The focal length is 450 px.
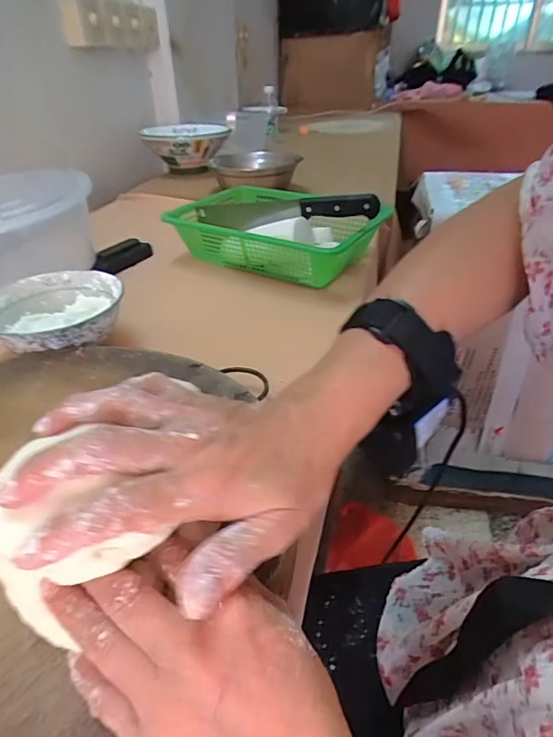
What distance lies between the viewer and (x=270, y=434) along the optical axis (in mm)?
223

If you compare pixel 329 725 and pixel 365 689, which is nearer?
pixel 329 725

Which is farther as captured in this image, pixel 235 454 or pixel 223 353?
pixel 223 353

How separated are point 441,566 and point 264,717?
31.2 centimetres

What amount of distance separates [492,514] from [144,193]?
1144 millimetres

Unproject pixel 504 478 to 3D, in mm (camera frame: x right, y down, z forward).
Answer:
(541, 262, 1074)

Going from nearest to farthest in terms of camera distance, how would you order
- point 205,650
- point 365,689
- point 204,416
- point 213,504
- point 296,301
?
point 205,650 < point 213,504 < point 204,416 < point 365,689 < point 296,301

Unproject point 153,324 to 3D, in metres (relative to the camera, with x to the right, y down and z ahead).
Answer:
(-0.172, -0.062, 0.634)

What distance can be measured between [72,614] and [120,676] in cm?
3.5

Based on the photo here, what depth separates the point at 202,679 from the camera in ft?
0.558

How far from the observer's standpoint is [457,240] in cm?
29.1

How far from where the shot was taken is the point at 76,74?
110.8 centimetres

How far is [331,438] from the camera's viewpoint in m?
0.231

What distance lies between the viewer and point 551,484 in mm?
1059

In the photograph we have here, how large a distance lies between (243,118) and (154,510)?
4.409 ft

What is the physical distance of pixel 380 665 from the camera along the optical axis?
0.382 m

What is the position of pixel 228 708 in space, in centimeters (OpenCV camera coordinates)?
(-1.8, 12.8, 17.0)

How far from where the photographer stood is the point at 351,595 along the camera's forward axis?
453mm

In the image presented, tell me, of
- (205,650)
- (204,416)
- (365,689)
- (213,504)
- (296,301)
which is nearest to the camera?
(205,650)

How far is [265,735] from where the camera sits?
0.171 metres

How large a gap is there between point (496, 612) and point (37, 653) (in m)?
0.249

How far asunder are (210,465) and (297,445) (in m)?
0.046
